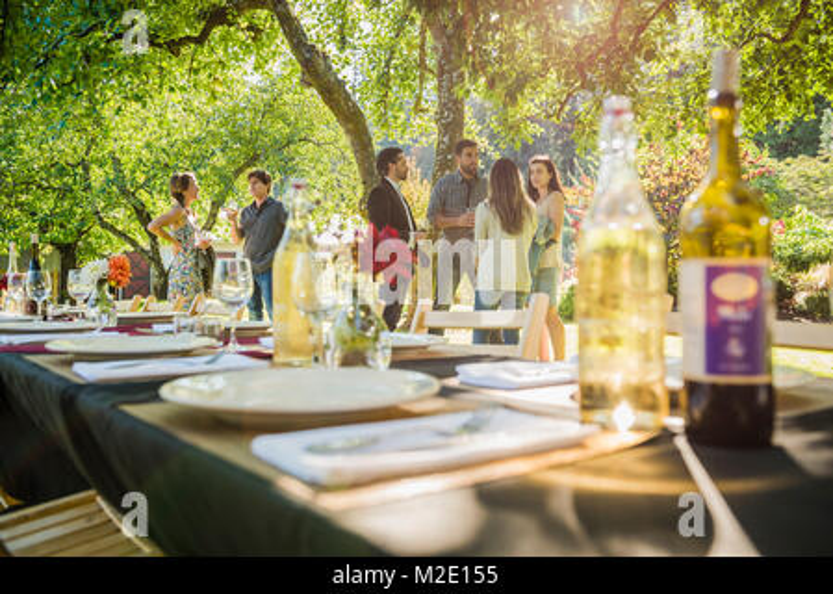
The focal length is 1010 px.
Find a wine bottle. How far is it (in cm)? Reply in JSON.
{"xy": [728, 288], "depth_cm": 80.8}
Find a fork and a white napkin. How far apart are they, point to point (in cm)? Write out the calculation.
Fork: pixel (375, 439), depth ≈ 76.4 cm
White napkin: pixel (412, 444), depth ≈ 75.3 cm
Offset in the image plane ≈ 2.8 cm
Depth offset = 76.4 - 75.3 = 1.1 cm
Distance = sqrt(offset in the image plane^2 + depth offset^2) = sqrt(2.8^2 + 1.1^2) = 3.0 cm
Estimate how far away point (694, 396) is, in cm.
83.0
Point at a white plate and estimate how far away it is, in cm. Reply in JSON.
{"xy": [297, 394], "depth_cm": 91.9}
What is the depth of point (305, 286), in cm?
120.5
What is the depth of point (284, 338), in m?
1.292
